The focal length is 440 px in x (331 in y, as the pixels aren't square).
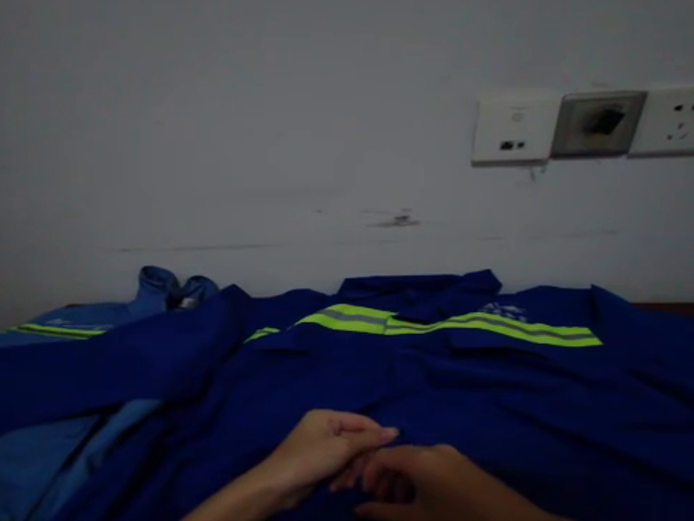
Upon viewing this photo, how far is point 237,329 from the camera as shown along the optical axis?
0.549 metres

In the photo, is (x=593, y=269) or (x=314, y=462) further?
(x=593, y=269)

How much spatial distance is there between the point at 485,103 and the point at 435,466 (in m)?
0.480

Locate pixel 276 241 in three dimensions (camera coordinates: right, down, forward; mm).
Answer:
(-104, -35, 634)

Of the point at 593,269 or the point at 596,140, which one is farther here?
the point at 593,269

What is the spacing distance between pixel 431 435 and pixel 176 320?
38.0cm

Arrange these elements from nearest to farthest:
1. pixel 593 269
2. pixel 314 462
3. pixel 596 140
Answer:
pixel 314 462
pixel 596 140
pixel 593 269

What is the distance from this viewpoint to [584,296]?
0.592m

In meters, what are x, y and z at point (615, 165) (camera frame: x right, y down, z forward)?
(0.313, -0.145, 0.538)

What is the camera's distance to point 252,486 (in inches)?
11.17

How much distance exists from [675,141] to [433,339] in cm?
38.9

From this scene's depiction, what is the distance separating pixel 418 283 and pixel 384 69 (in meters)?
0.349

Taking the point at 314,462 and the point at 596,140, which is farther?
the point at 596,140

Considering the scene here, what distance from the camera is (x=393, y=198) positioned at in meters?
0.583

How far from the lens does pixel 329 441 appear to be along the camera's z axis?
319 millimetres

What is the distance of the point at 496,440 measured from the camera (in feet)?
1.131

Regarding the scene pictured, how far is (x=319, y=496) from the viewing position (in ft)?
1.026

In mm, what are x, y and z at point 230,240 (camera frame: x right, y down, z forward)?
(-174, -38, 643)

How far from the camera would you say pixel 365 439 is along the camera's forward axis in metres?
0.332

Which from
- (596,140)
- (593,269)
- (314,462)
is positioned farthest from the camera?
(593,269)

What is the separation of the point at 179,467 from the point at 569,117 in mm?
596

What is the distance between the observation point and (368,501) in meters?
0.306

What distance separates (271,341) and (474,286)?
292 mm
